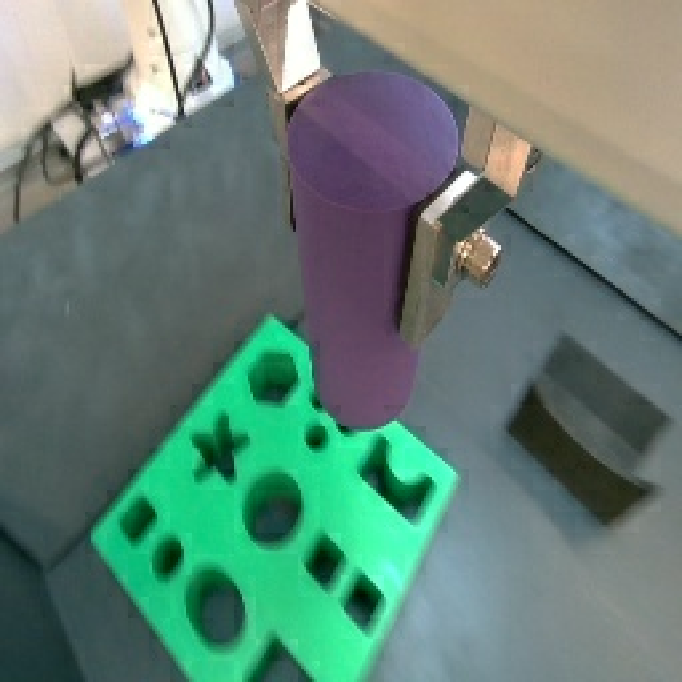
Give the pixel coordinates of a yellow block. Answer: This image doesn't seem to have a yellow block in it.
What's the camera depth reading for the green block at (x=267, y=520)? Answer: 393 mm.
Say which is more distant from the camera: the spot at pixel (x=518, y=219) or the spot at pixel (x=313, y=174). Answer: the spot at pixel (x=518, y=219)
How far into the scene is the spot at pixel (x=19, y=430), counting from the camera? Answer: Maybe 361 mm.
